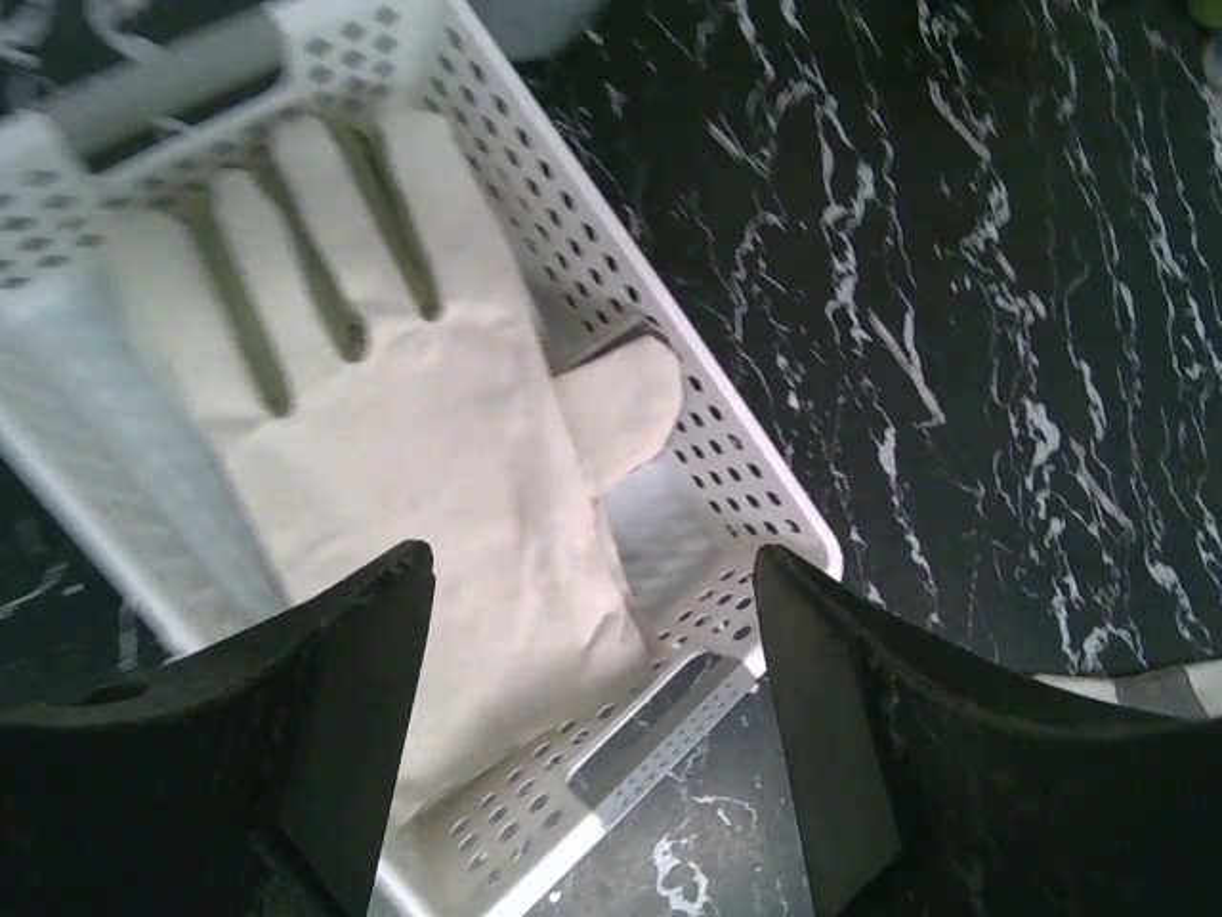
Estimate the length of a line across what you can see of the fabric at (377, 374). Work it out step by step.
True size ≈ 24.1 cm
Opposite edges: (268, 176), (566, 715)
Apparent size = √((566 - 268)² + (715 - 176)²) = 616 px
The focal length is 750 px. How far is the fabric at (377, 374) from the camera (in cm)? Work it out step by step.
Depth = focal length × true size / apparent size = 750 × 24.1 / 616 = 29.3 cm
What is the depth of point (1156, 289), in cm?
52.4
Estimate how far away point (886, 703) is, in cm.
8.2
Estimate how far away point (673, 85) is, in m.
0.402
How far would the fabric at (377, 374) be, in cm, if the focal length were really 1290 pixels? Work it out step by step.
Depth = focal length × true size / apparent size = 1290 × 24.1 / 616 = 50.5 cm
